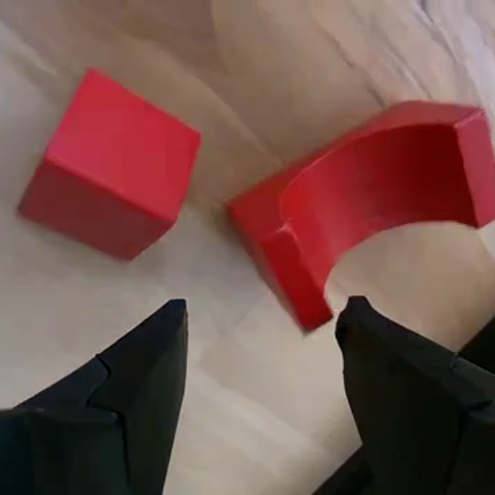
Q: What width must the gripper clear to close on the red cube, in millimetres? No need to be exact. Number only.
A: 31
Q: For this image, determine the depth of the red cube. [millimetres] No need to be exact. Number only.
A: 97
